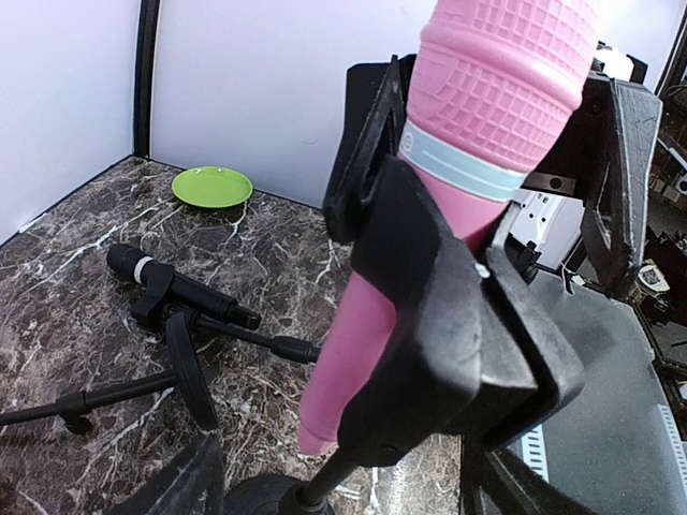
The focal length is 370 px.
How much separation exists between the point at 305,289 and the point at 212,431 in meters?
0.25

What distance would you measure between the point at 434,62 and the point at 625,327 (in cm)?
86.4

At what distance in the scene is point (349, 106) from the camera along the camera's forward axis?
0.13 metres

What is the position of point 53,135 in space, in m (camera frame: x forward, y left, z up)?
(0.488, 0.492, 0.216)

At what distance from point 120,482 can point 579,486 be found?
20.46 inches

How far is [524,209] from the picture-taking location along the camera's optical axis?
0.46 meters

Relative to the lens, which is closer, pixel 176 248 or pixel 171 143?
pixel 176 248

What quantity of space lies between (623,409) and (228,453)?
0.61 metres

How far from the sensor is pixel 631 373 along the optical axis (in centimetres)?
52.1

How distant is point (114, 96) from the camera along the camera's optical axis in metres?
0.61

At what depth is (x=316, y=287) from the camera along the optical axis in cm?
52.8

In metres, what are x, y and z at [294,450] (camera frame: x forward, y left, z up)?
(0.331, 0.040, -0.190)

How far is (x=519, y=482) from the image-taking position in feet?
0.20

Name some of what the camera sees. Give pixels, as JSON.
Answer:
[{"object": "pale band", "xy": [463, 161]}, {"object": "clip", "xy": [451, 355]}]

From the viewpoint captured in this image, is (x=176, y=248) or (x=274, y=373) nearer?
(x=274, y=373)

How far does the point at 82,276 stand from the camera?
1.388 feet

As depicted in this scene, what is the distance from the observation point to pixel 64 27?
15.96 inches
